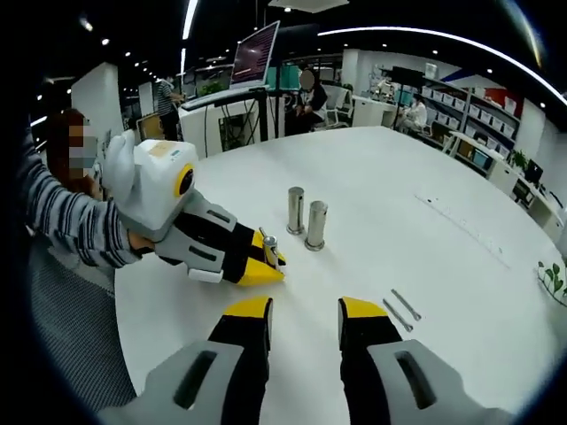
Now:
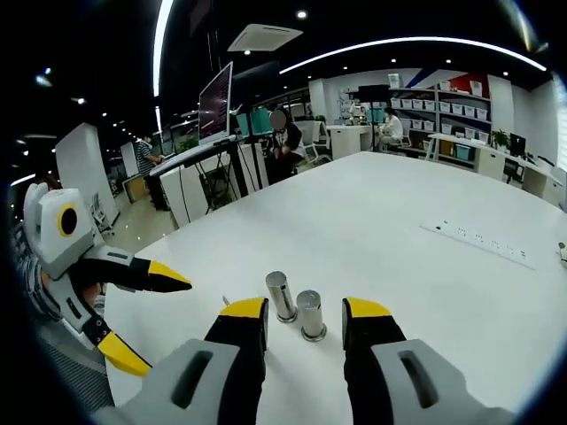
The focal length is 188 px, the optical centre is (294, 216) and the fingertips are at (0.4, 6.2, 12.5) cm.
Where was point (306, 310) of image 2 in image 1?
[315, 211]
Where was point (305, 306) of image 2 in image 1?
[314, 209]
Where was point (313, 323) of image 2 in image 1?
[316, 233]
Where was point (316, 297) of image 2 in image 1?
[323, 206]
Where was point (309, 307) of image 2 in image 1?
[317, 210]
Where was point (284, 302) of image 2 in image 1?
[297, 214]
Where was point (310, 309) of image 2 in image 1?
[317, 211]
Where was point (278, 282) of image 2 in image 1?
[297, 194]
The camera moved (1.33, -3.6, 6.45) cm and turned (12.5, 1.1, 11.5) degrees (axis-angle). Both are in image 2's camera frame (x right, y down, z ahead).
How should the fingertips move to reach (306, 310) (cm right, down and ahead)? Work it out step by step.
In image 1: (315, 211)
Lens distortion: too large to triangulate
Depth: about 13.3 cm
Right of the camera: about 0.9 cm
Down from the camera: about 7.3 cm
From the fingertips = (right, down, depth) - fingertips = (0.9, 7.3, 13.3) - (0.4, 6.2, 12.5) = (0.5, 1.1, 0.8) cm
If I closed now, would that point be between the fingertips? maybe
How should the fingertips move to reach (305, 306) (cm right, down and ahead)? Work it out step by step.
In image 1: (314, 209)
Lens distortion: too large to triangulate
Depth: about 13.3 cm
Right of the camera: about 0.8 cm
Down from the camera: about 7.0 cm
From the fingertips = (right, down, depth) - fingertips = (0.8, 7.0, 13.3) - (0.4, 6.2, 12.5) = (0.4, 0.8, 0.8) cm
If I closed now, would that point be between the fingertips? maybe
